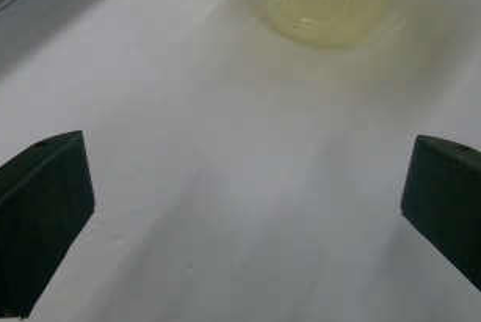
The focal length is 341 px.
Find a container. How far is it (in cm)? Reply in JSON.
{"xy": [329, 3], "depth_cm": 17.3}
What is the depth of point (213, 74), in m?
0.16
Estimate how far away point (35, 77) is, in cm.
16.5
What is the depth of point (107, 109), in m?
0.15
